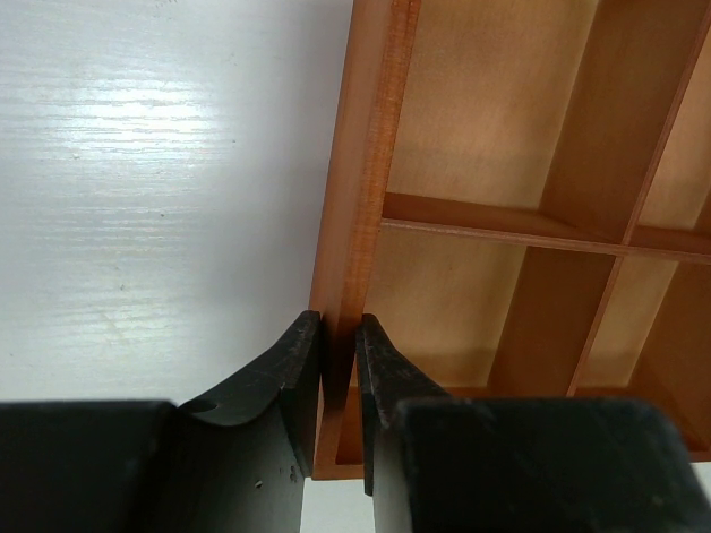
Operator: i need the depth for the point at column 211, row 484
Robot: 47 mm.
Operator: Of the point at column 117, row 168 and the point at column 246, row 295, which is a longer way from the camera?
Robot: The point at column 246, row 295.
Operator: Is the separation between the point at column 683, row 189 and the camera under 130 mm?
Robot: No.
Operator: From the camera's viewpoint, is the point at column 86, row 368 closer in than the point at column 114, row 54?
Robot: No.
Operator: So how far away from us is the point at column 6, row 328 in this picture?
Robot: 150 mm.
